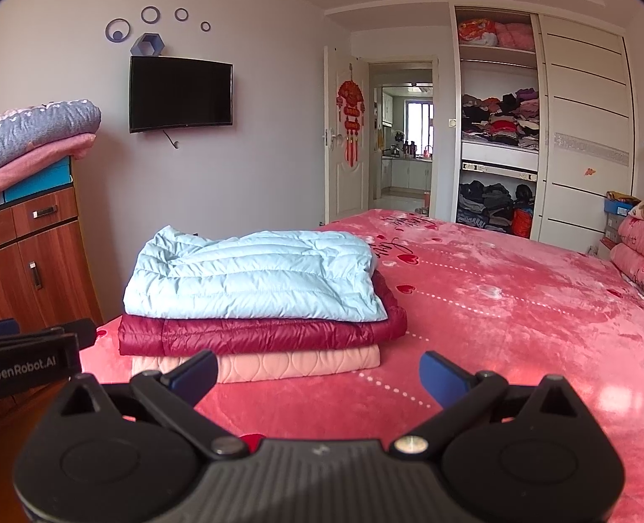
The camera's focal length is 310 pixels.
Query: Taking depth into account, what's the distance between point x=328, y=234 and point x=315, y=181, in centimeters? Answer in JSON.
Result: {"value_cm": 210.6}
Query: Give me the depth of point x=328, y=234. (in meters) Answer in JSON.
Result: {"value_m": 0.599}
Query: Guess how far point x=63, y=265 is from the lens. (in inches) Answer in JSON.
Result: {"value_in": 33.5}
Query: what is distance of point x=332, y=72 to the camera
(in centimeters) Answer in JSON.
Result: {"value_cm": 241.9}
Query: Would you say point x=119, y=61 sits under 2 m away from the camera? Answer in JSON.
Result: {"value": true}
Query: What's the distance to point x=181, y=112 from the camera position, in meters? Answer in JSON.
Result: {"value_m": 1.372}
